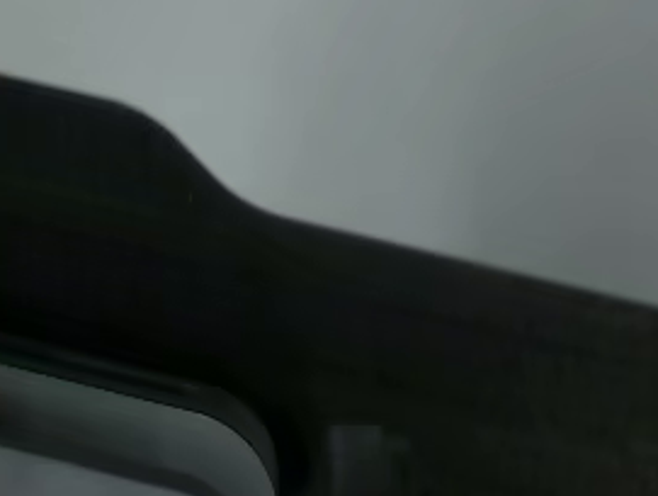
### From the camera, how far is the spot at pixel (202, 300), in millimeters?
1055 mm

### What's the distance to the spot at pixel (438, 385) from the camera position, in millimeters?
1074 mm

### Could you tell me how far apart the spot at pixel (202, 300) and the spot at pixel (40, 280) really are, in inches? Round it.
5 in

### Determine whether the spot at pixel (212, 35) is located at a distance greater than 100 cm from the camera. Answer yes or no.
no

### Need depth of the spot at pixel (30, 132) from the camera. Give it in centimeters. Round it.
104 cm

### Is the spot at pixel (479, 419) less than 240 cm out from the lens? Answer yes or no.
yes

